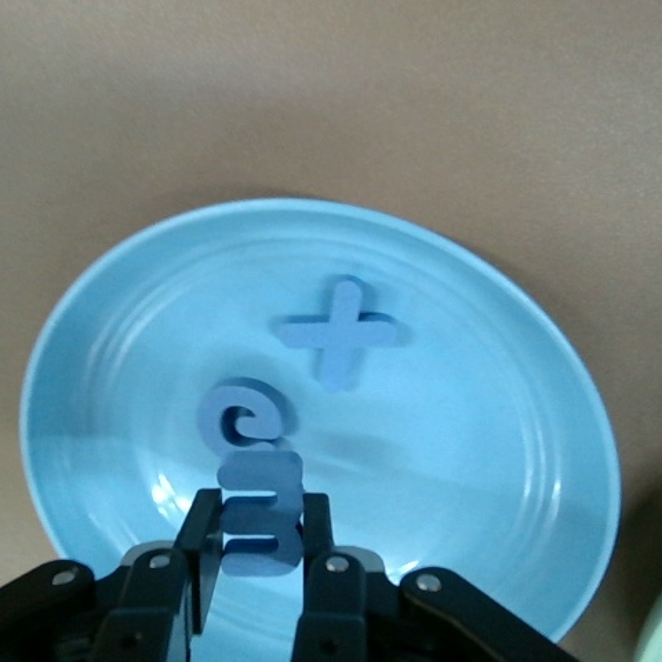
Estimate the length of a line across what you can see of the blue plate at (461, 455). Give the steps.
Physical span ≈ 17.8 cm
Edge pixels: (31, 362), (614, 445)
Span in pixels = √((614 - 31)² + (445 - 362)²) = 589 px
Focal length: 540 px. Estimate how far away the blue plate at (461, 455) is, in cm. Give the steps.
Distance from the camera = focal length × physical span / span in pixels = 540 × 17.8 / 589 = 16.3 cm
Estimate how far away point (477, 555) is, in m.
0.190
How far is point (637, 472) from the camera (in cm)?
17.6
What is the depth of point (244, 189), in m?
0.170
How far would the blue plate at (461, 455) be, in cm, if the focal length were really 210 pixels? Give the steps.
Distance from the camera = focal length × physical span / span in pixels = 210 × 17.8 / 589 = 6.3 cm
